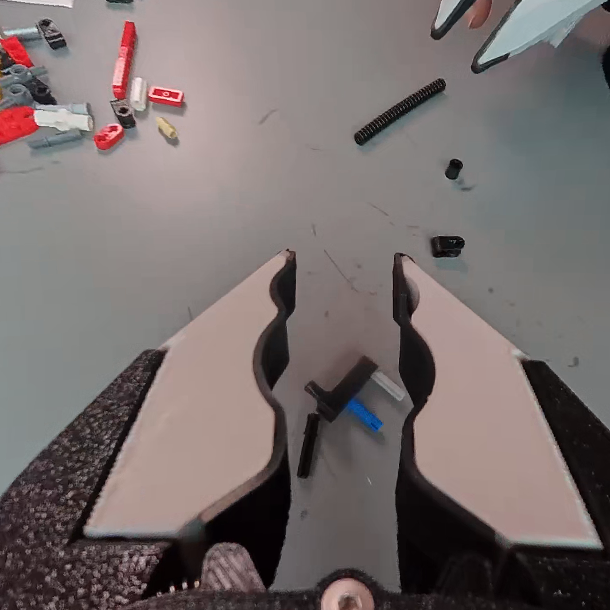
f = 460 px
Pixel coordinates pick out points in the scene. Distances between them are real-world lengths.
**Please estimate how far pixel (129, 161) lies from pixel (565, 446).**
22.6 cm

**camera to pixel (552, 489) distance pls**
6.6 cm

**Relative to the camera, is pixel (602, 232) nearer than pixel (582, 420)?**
No

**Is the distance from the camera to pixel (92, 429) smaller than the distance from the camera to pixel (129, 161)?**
Yes

